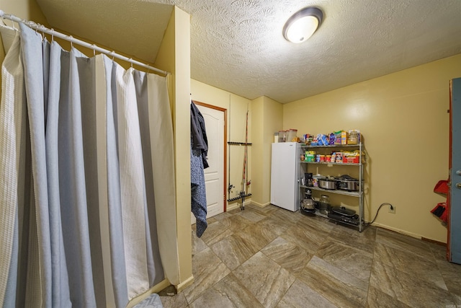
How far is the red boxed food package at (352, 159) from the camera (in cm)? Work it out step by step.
Opposite edges: (342, 159), (359, 159)
Actual span ~ 25.4 cm
Span in pixels = 359 - 342 = 17 px
Focal length ~ 140 px
Distance = focal length * actual span / span in pixels = 140 * 25.4 / 17 = 209.2 cm
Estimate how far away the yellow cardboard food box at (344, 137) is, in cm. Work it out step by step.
Opposite edges: (343, 130), (344, 144)
Actual span ~ 21.4 cm
Span in pixels = sqrt((344 - 343)**2 + (144 - 130)**2) = 14 px
Distance = focal length * actual span / span in pixels = 140 * 21.4 / 14 = 214.0 cm
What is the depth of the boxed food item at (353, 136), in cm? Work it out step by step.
Opposite edges: (353, 129), (353, 144)
Actual span ~ 22.4 cm
Span in pixels = 144 - 129 = 15 px
Distance = focal length * actual span / span in pixels = 140 * 22.4 / 15 = 209.1 cm
